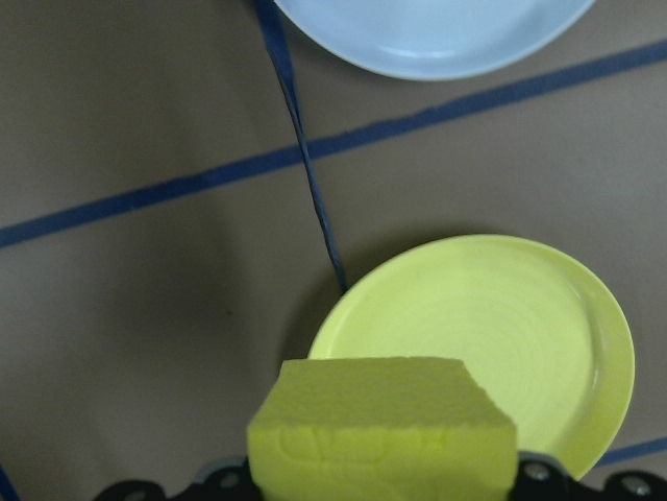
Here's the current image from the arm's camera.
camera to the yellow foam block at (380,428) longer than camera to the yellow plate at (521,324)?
no
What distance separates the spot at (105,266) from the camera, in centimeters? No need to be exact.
About 27 cm from the camera.
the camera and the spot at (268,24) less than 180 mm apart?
no
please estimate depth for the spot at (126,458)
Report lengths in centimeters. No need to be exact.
Maybe 30 cm.
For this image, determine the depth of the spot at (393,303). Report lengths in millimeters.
Depth: 277 mm.
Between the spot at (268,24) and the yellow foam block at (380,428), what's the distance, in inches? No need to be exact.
My estimate is 8 in.
